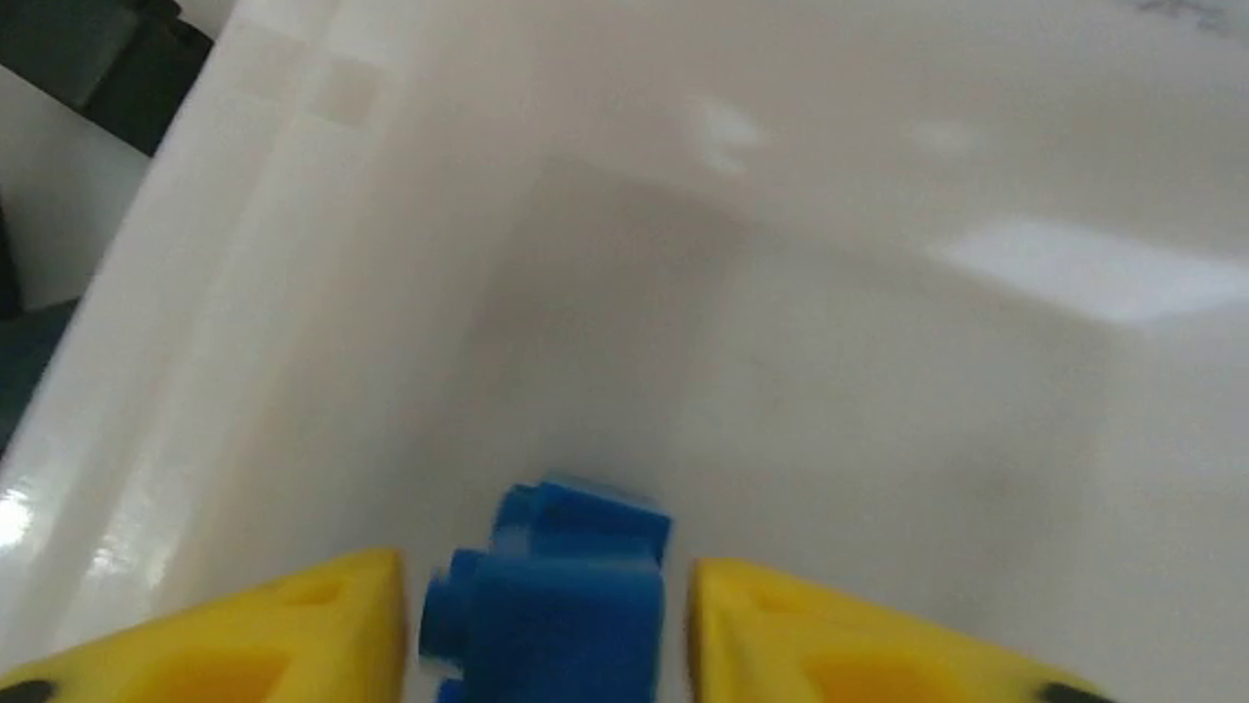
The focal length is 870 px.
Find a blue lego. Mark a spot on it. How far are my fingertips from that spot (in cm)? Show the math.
Where the fingertips would meet: pixel (549, 599), depth ≈ 9.3 cm
Blue lego: pixel (547, 620), depth ≈ 8.1 cm
Ahead = object depth - fingertip depth = 8.1 - 9.3 = -1.2 cm
Right of the fingertips ≈ 0.0 cm
Down from the fingertips ≈ -0.3 cm
Straight-line distance = √(ahead² + right² + down²) = √((-1.2)² + 0.0² + (-0.3)²) = 1.2 cm
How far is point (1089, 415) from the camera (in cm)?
14.1
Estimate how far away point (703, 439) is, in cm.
15.0
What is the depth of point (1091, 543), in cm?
13.3
